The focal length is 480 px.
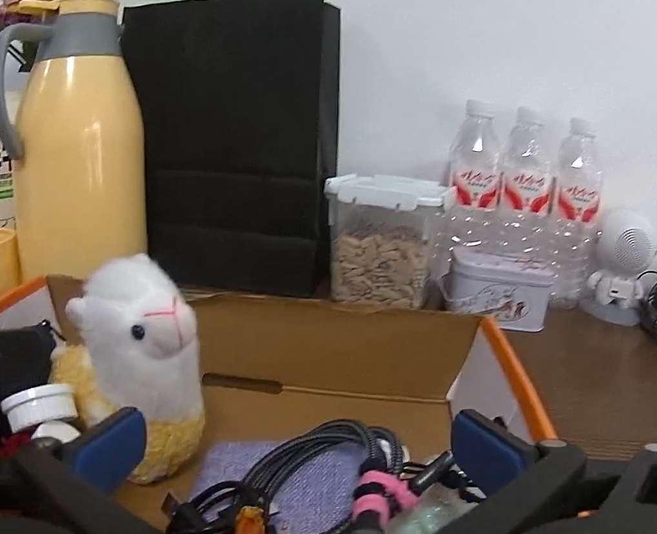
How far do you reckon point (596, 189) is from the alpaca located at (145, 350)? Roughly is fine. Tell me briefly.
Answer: Just about 20 inches.
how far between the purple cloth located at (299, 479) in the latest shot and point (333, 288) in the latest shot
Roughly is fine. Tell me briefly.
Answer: 11 inches or so.
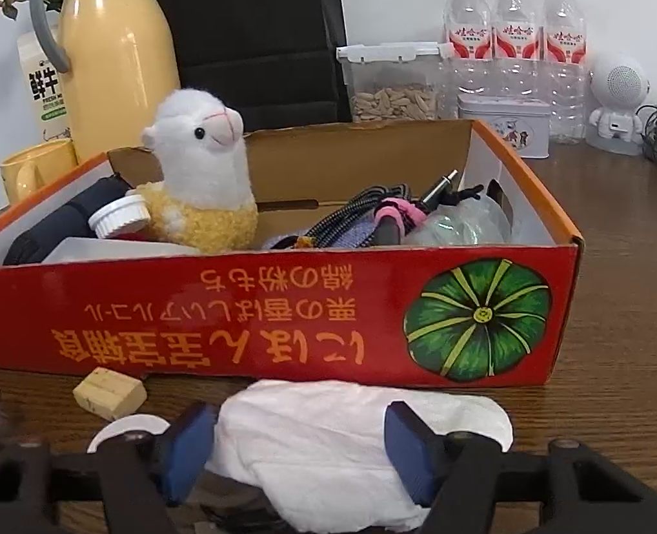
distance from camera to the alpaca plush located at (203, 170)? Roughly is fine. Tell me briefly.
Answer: Somewhere near 11 inches.
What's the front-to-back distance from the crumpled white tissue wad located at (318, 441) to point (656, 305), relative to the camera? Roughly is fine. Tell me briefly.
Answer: My estimate is 4 inches.
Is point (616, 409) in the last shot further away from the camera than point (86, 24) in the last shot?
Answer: nope
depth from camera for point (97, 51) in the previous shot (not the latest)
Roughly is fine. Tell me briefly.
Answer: It's about 15 inches away.
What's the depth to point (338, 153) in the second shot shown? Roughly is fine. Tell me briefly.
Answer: The camera is 15 inches from point (338, 153) in the second shot shown.
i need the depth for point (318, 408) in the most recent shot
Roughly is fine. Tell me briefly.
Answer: Point (318, 408) in the most recent shot sits about 6 inches away.
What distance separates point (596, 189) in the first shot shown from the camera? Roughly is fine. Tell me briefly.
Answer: Depth: 19 inches.
